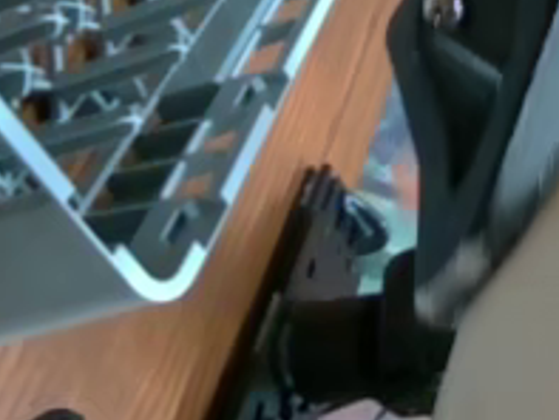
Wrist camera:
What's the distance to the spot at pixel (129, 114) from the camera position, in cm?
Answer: Around 47.2cm
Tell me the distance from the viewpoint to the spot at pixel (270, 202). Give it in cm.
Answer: Around 62.5cm
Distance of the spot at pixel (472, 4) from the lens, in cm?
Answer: Around 13.7cm
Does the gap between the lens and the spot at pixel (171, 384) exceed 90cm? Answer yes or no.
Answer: No
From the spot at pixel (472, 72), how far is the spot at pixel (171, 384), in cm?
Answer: Around 42.0cm
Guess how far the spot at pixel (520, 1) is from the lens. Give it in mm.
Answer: Around 112mm
